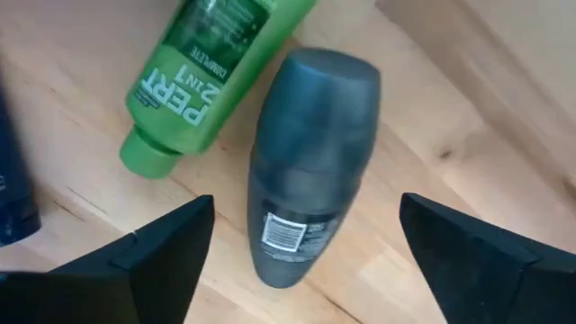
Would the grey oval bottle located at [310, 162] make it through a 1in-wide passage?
No
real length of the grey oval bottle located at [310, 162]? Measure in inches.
4.4
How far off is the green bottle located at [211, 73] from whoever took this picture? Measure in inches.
3.9
